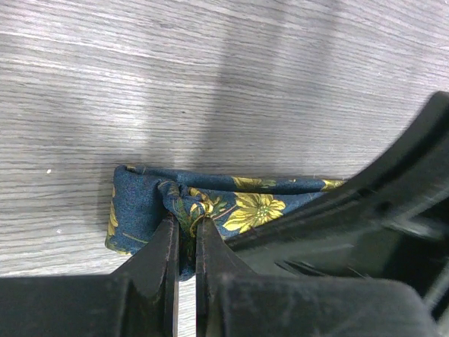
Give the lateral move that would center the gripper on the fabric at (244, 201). right by 1.3 in
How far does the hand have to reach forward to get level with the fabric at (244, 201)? 1.1 in
